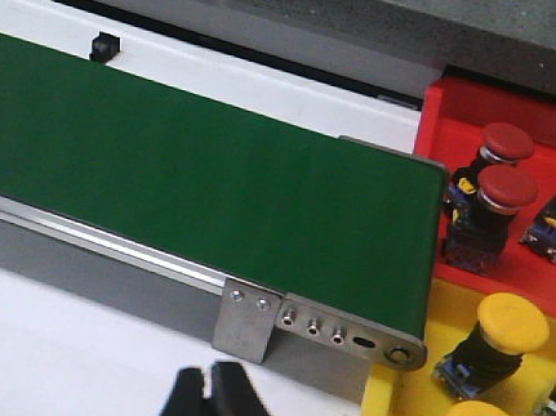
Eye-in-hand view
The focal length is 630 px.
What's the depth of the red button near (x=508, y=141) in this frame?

44.8 centimeters

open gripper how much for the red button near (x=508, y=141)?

3.3 centimeters

